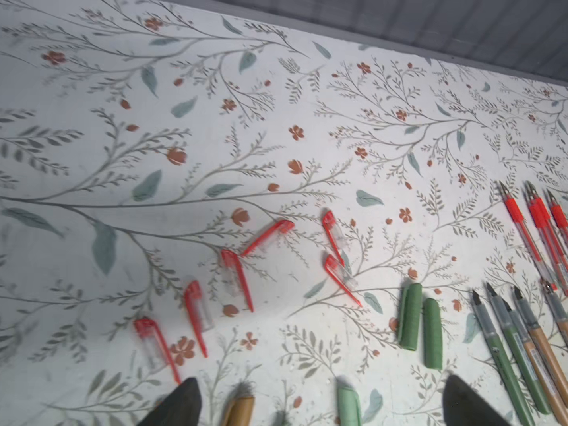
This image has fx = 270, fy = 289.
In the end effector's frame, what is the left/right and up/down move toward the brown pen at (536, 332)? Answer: Move 9.0 inches right and 4.8 inches down.
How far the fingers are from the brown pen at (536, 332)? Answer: I estimate 11.8 inches.
